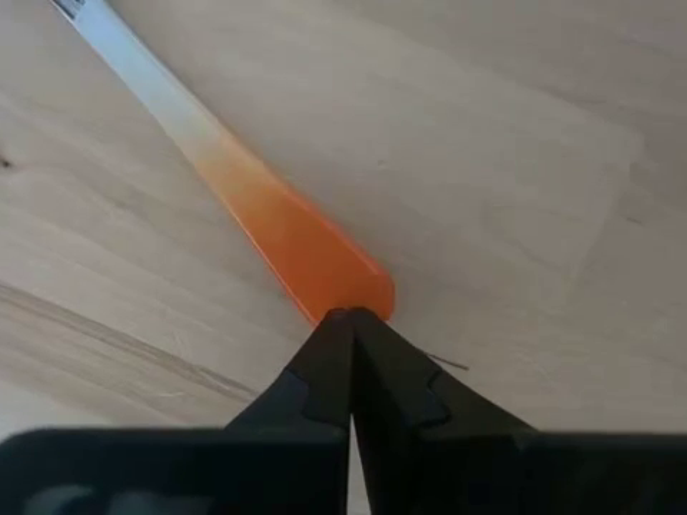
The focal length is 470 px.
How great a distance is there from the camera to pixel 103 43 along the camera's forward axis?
9.8 centimetres

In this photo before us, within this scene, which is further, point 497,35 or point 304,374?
point 497,35

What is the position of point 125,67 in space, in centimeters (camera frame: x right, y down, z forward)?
(-4.9, -4.2, 9.9)

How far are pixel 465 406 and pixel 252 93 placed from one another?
0.08m

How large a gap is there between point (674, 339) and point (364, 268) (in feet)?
0.24

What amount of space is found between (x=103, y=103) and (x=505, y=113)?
9.0 cm

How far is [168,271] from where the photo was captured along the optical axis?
0.349 feet

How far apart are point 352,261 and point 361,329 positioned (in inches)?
0.72

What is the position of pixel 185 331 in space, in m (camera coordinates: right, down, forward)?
(-0.038, 0.018, 0.109)

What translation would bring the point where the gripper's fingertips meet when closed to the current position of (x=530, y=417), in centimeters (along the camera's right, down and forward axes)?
(4.3, 2.0, 0.4)

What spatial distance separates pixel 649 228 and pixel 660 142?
1.9cm

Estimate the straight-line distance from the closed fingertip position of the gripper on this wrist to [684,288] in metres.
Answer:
0.08

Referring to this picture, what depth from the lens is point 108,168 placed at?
0.336 feet

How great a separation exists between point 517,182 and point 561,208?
0.01m

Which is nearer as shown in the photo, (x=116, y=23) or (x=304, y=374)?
(x=304, y=374)

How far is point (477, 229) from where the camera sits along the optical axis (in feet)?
0.35

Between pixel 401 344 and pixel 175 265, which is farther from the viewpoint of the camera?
pixel 175 265

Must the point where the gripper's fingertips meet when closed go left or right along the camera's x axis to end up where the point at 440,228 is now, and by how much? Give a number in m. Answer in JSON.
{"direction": "right", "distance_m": 0.020}

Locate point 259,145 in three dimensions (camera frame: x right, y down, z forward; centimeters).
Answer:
(-1.9, -2.5, 10.3)

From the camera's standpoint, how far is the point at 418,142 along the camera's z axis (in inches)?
4.08

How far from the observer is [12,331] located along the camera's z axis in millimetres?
107

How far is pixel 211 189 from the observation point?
0.339 ft

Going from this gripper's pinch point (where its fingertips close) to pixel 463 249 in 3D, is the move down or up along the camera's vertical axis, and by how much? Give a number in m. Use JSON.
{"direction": "up", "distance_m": 0.020}

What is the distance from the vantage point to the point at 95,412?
0.11m

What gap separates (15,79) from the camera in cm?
9.9
